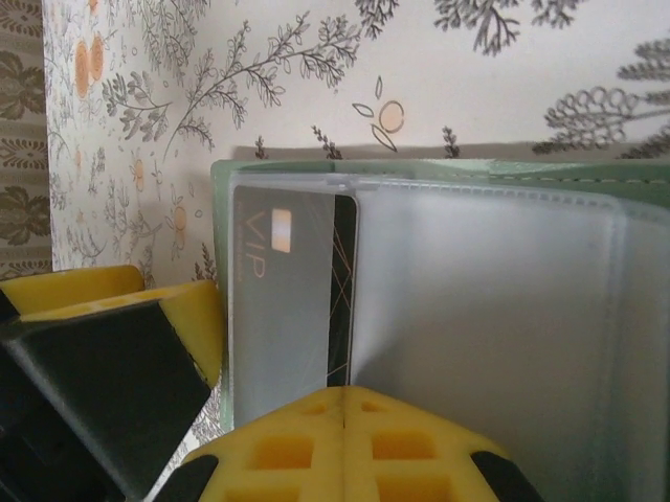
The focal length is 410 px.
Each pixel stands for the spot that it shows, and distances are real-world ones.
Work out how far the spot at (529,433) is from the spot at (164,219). About 18.1 centimeters apart.
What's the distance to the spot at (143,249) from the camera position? I'd say 22.6 centimeters.
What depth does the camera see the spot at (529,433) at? Somewhere near 7.6 centimeters.
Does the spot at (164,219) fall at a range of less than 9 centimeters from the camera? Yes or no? no
